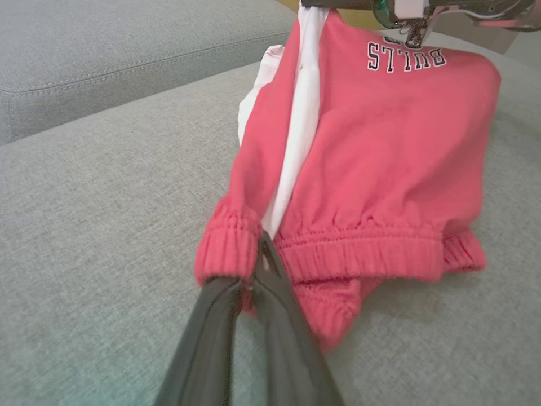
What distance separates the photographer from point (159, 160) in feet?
0.529

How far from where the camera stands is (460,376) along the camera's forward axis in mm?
109

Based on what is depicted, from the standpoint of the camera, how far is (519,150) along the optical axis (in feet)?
0.722

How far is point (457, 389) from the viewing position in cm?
10.6

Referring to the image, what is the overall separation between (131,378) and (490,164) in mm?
245

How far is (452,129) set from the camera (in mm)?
159

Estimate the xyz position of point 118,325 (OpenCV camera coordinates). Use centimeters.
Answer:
(-5.9, 4.8, 10.0)

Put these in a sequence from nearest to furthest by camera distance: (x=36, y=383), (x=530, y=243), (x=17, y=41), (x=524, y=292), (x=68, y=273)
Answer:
(x=36, y=383) < (x=68, y=273) < (x=524, y=292) < (x=530, y=243) < (x=17, y=41)

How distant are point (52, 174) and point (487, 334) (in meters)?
0.231

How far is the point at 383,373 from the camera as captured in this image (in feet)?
0.343

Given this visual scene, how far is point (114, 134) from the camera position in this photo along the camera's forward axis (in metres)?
0.174

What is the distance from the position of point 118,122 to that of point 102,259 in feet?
0.359

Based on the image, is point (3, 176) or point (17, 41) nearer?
point (3, 176)

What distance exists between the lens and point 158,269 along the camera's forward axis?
11.7 centimetres

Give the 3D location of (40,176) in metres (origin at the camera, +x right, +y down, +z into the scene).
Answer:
(-0.130, -0.016, 0.144)

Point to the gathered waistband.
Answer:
(364, 254)

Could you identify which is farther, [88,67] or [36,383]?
[88,67]

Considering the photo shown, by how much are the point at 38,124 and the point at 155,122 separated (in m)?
0.215
